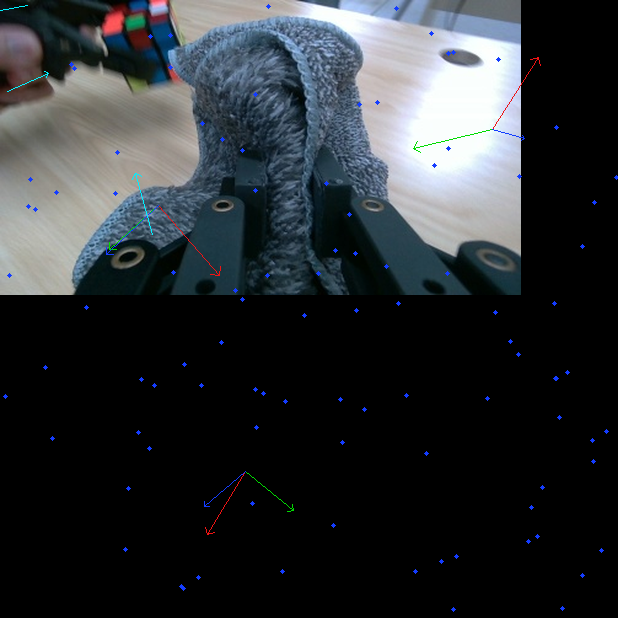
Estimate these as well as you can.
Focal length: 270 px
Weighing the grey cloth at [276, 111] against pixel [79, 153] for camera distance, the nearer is the grey cloth at [276, 111].
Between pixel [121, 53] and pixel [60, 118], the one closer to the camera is pixel [121, 53].
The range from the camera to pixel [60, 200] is 227 mm.
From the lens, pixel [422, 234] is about 196 mm away.
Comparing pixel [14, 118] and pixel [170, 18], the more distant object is pixel [14, 118].
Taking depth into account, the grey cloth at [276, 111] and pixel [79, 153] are 258 mm apart.
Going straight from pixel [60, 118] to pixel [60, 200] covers 125 mm.
